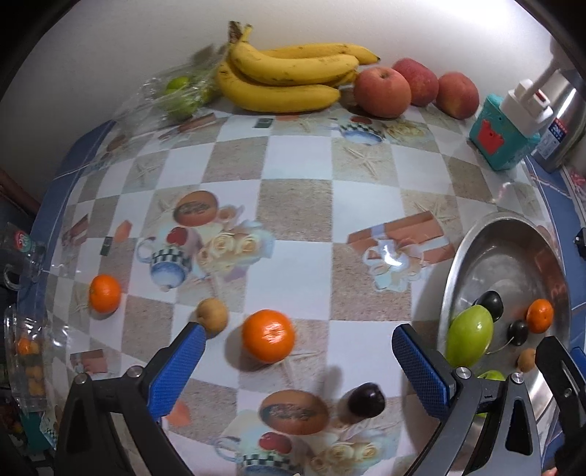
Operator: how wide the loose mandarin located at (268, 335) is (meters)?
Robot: Approx. 0.035 meters
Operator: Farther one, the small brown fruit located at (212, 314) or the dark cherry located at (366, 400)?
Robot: The small brown fruit
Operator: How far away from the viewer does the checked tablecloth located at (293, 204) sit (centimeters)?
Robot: Approx. 19.2 centimeters
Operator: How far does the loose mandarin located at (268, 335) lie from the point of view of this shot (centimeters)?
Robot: Approx. 13.4 centimeters
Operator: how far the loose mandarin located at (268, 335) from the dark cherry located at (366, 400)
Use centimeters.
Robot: Approx. 8.0 centimeters
